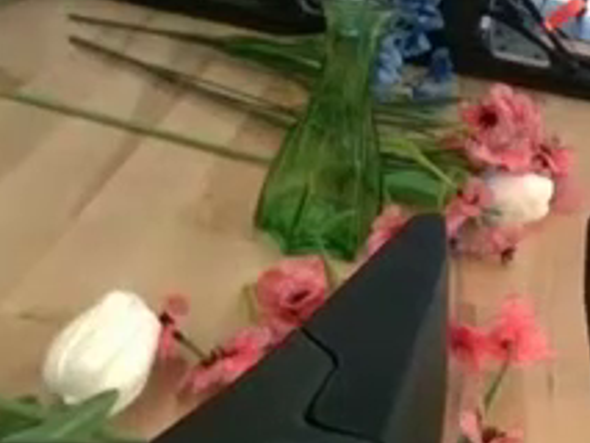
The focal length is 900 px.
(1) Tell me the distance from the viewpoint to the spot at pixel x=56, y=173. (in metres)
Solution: The depth is 0.550m.
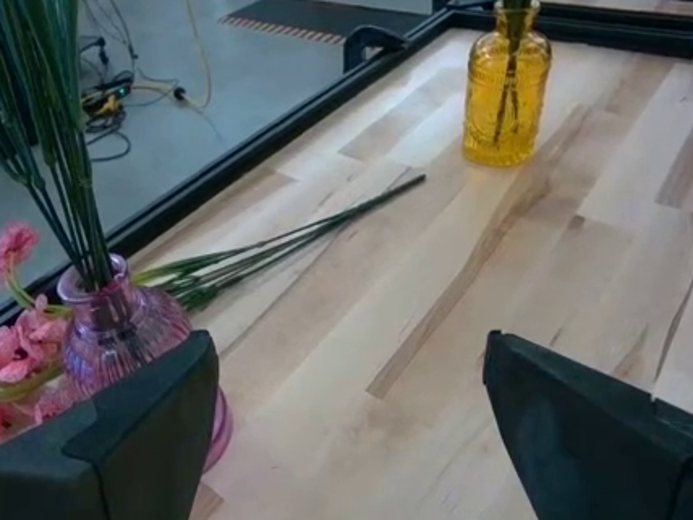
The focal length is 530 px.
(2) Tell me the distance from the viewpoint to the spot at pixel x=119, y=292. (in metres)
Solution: The depth is 0.214m.
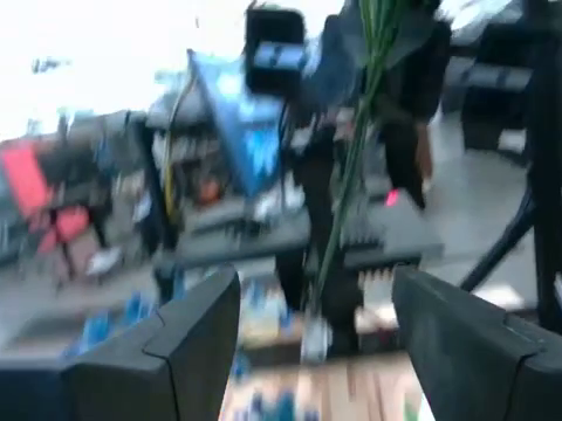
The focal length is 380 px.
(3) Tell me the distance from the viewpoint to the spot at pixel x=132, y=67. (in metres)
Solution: The depth is 4.129m.
